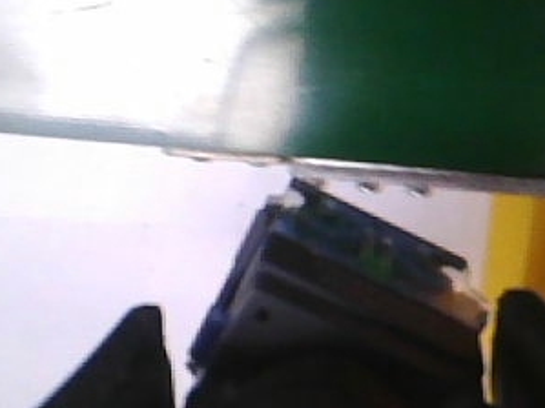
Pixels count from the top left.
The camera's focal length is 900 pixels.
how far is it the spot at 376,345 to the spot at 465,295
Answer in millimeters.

21 mm

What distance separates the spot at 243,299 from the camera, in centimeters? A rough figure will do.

11 cm

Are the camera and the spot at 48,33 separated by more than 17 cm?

Yes

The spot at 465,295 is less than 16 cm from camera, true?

Yes

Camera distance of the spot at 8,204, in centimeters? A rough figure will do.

31 cm

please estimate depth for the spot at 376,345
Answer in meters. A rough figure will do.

0.11 m

